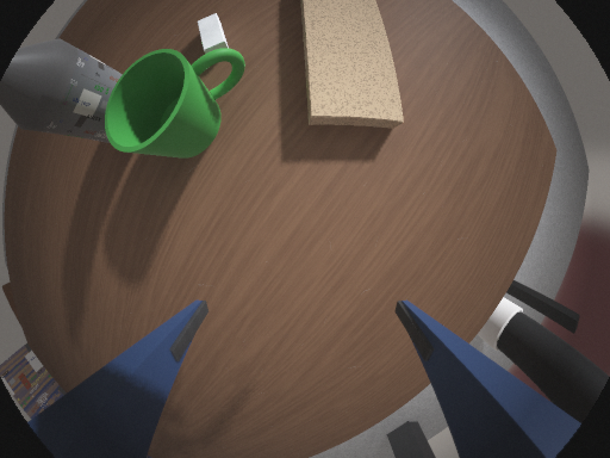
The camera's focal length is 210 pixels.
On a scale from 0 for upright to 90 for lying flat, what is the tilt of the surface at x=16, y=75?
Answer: 29°
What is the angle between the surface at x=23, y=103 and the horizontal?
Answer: 61°
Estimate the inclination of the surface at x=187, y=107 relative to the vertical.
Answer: 2°
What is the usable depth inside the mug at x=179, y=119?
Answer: 0.066 meters
